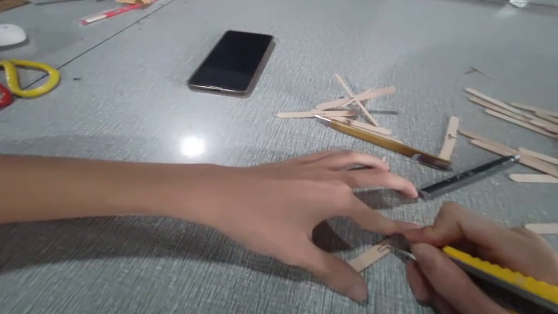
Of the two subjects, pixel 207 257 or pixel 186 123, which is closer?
pixel 207 257

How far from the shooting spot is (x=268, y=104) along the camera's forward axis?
0.991 feet

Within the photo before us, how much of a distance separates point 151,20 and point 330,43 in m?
0.31

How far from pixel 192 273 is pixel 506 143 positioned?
1.132 feet

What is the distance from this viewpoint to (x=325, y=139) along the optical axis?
284 mm

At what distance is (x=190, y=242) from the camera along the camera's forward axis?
229mm

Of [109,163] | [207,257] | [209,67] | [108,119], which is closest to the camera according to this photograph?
[109,163]

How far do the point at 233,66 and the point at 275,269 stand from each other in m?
0.28

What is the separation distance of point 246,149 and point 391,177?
0.14 meters

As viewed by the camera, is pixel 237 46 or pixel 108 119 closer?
pixel 108 119

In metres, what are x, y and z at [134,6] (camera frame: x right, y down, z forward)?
(-0.263, -0.351, 0.396)

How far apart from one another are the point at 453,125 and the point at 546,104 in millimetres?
156

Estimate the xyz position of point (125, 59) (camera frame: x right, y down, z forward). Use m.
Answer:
(-0.213, -0.173, 0.330)

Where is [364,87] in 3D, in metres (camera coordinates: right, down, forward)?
(0.113, -0.118, 0.327)

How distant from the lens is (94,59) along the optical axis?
1.068ft

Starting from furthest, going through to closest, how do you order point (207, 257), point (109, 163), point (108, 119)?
point (108, 119)
point (207, 257)
point (109, 163)

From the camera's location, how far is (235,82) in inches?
12.06

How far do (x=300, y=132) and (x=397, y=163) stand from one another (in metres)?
0.10

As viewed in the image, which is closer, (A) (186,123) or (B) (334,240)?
(B) (334,240)

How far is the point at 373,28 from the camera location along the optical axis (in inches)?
16.32

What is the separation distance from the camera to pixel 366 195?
0.842 feet

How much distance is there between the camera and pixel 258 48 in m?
0.34

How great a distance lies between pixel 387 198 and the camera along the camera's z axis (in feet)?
0.84
